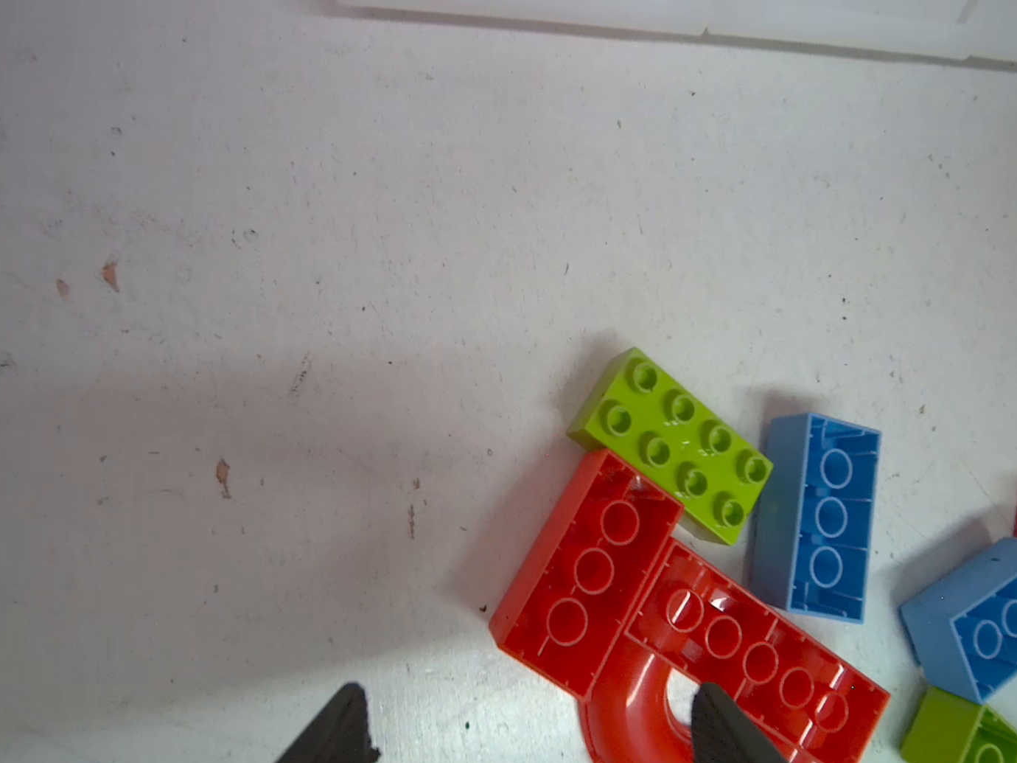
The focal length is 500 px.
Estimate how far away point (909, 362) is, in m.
0.213
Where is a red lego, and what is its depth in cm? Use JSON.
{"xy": [567, 606], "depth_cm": 15.0}
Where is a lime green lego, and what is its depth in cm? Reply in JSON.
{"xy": [965, 747], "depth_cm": 17.8}
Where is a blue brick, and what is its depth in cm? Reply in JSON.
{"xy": [999, 612], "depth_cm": 18.8}
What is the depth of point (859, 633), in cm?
19.8
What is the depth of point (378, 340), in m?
0.162
